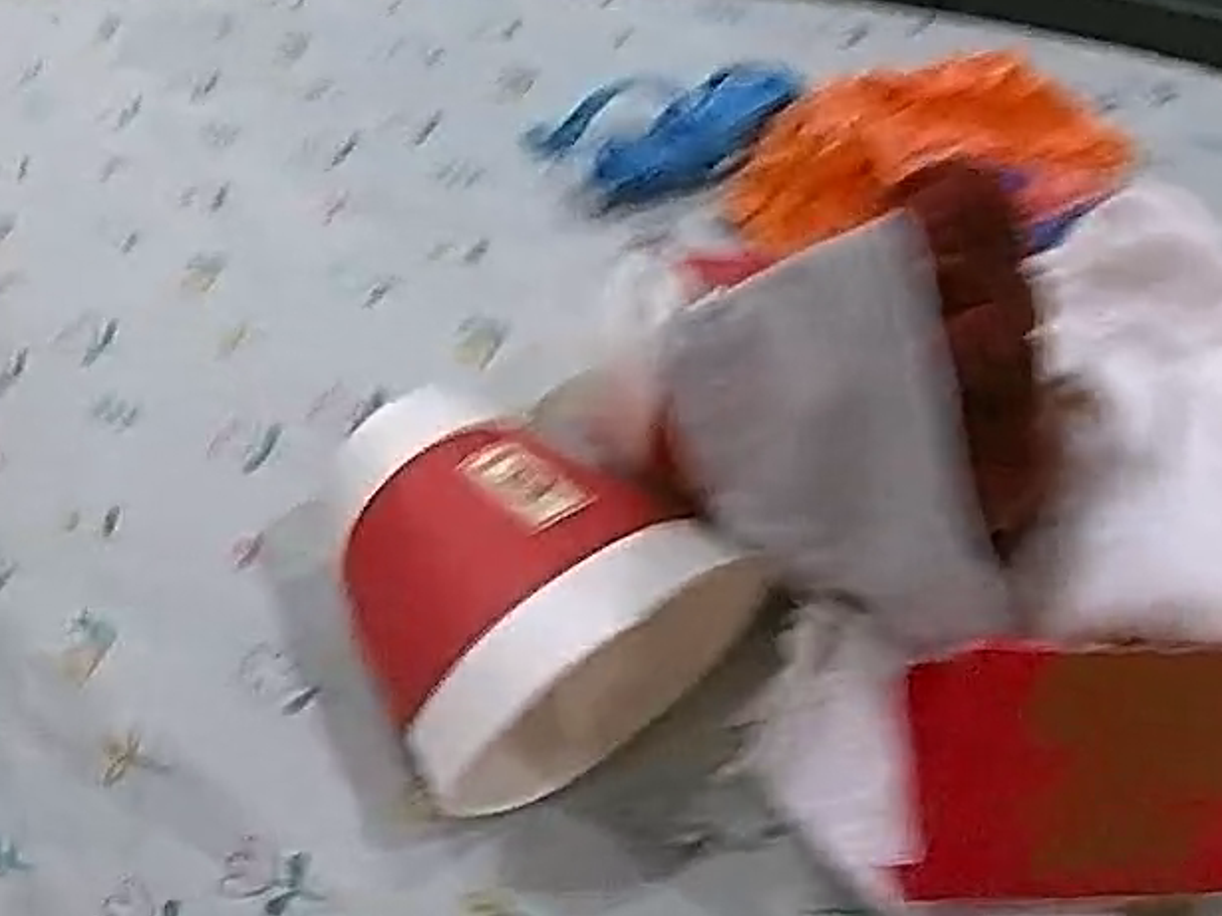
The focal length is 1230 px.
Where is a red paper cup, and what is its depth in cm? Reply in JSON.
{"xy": [537, 607], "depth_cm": 24.4}
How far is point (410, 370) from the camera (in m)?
0.337
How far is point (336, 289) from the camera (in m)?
0.357
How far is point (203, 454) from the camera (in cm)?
32.5
